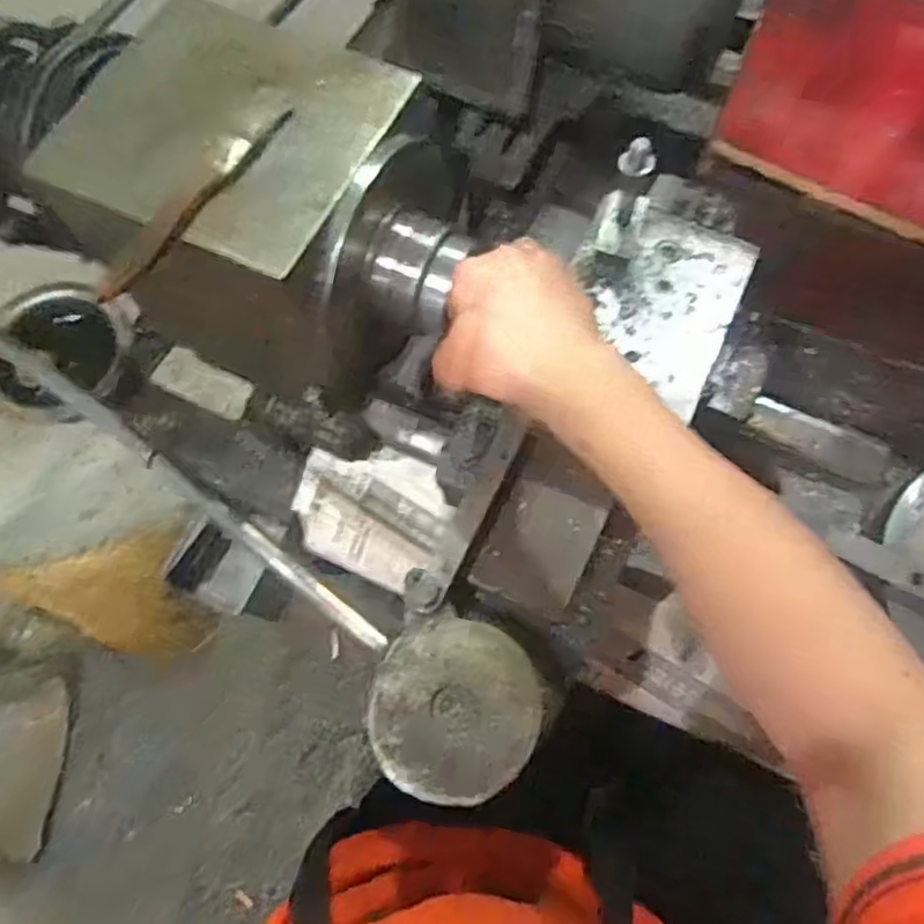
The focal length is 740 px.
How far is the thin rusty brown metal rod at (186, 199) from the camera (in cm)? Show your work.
Endpoints: (280, 112), (100, 299)
True size ≈ 14.1 cm
Apparent size = √((280 − 100)² + (299 − 112)²) = 260 px
Distance from the camera = focal length × true size / apparent size = 740 × 14.1 / 260 = 40.1 cm
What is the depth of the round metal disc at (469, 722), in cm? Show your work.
Endpoints: (454, 614), (454, 808)
True size ≈ 11.4 cm
Apparent size = 808 − 614 = 194 px
Distance from the camera = focal length × true size / apparent size = 740 × 11.4 / 194 = 43.5 cm
